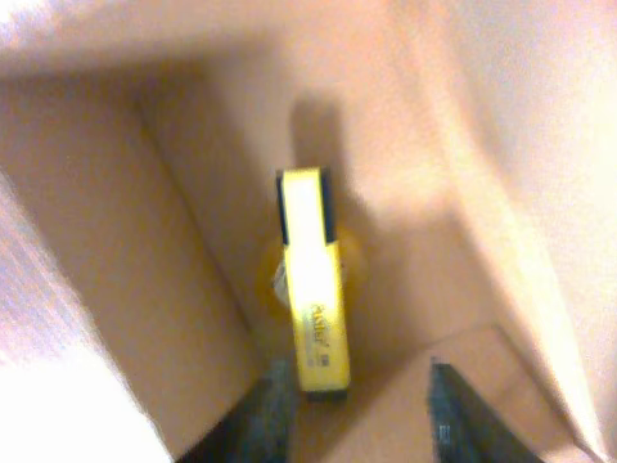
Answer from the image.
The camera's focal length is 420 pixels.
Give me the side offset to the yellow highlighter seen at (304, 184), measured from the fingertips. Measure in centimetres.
2.7cm left
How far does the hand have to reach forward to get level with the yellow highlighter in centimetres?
10.2cm
